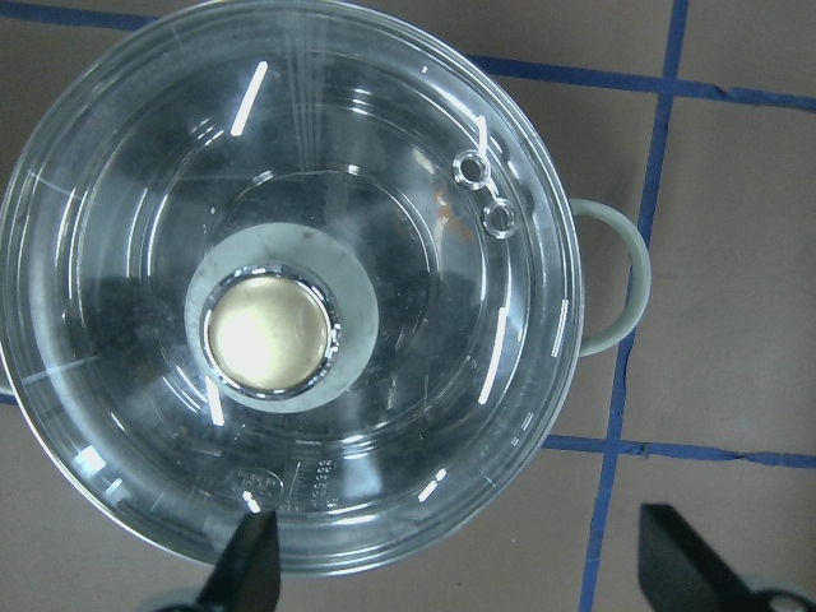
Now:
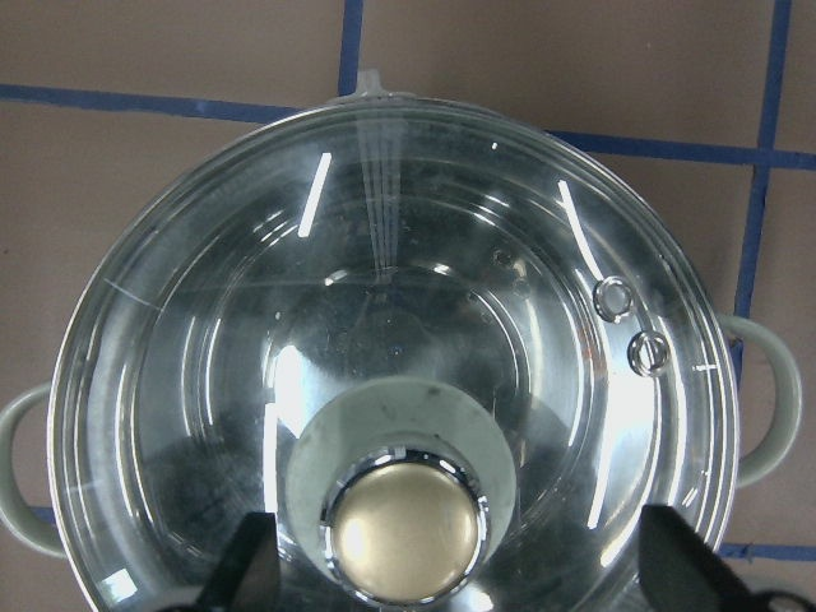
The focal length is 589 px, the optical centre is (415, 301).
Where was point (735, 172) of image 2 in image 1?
[641, 100]
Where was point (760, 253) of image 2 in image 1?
[662, 175]
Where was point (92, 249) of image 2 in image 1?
hidden
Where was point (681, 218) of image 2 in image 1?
[590, 141]
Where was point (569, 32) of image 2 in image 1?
out of view
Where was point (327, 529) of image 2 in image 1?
[203, 329]
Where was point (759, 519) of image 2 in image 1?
[655, 420]
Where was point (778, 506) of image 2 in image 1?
[673, 409]
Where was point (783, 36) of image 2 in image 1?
out of view
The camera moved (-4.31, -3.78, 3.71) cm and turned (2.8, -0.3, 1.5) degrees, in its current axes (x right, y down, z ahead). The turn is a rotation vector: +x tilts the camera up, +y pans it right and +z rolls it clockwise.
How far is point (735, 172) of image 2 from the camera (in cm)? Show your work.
Same point in image 1: (641, 100)
Lens distortion: small
Without the rotation = (641, 100) rotated by (-2.8, 0.3, -1.5) degrees = (636, 126)
Shift in x = 636 - 735 = -99 px
Pixels from centre = 636 - 415 = 221 px
Depth = (focal length · move right - pixels from centre · move ahead) / shift = (589 · (-4.31) - 221 · 3.71) / (-99) = (-2538.59 - 819.91) / (-99) = -3358.5 / (-99) = 33.9 cm
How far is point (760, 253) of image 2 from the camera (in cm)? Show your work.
Same point in image 1: (662, 175)
Lens distortion: small
Without the rotation = (662, 175) rotated by (-2.8, 0.3, -1.5) degrees = (660, 198)
Shift in x = 660 - 760 = -100 px
Pixels from centre = 660 - 415 = 245 px
Depth = (focal length · move right - pixels from centre · move ahead) / shift = (589 · (-4.31) - 245 · 3.71) / (-100) = (-2538.59 - 908.95) / (-100) = -3447.54 / (-100) = 34.5 cm
